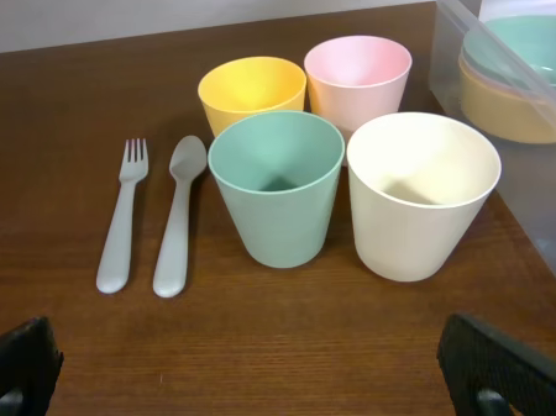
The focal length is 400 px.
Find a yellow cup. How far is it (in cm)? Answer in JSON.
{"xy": [256, 84], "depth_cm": 32.0}
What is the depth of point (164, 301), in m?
0.266
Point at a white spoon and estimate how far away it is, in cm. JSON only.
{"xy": [187, 163], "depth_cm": 35.3}
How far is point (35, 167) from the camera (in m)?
0.391
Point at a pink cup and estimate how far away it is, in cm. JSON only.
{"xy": [357, 66], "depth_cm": 32.1}
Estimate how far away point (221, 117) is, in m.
0.278
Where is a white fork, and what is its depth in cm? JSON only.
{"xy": [116, 257], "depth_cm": 29.0}
